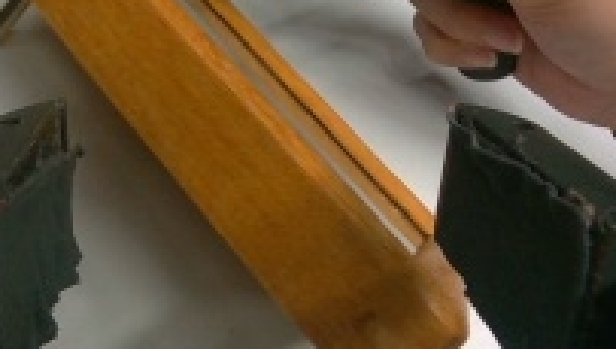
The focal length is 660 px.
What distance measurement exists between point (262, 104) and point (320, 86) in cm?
14.8

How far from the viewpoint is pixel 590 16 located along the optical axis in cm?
21.3

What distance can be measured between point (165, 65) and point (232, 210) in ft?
0.100

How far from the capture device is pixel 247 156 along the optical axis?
0.120 metres

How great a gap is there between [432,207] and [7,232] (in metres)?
0.199

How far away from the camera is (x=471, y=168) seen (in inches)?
3.87

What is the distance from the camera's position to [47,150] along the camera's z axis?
88mm

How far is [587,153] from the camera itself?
0.331 m

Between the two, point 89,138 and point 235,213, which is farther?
point 89,138

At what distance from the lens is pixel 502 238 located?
93mm

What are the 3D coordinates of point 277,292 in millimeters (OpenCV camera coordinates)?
(-6, 21, 120)

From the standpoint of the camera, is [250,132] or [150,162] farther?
[150,162]

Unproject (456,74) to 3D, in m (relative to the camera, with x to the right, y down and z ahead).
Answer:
(0.068, -0.048, 0.322)

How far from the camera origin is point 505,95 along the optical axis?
1.088ft

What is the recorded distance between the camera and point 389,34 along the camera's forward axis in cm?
31.7

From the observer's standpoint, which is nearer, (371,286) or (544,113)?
(371,286)

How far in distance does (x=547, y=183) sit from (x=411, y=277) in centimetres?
3.2

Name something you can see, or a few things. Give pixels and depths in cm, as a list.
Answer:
- small back stand (7, 13): 20.2 cm
